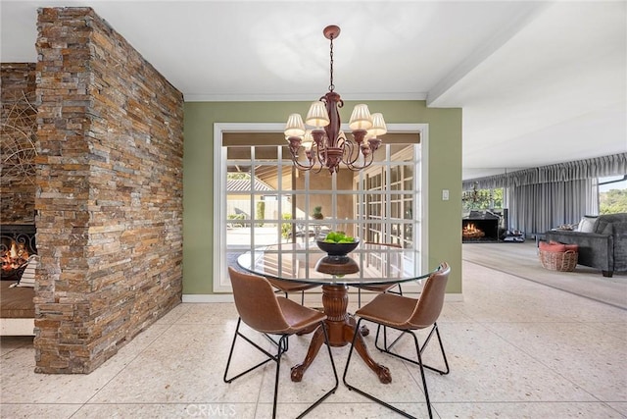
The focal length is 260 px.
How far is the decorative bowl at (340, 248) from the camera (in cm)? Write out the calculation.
Edges: (316, 243), (358, 244)
Actual span ≈ 30.6 cm
Apparent span = sqrt((358 - 316)^2 + (244 - 243)^2) = 42 px
Distance from the camera = focal length * actual span / apparent span = 260 * 30.6 / 42 = 189.4 cm
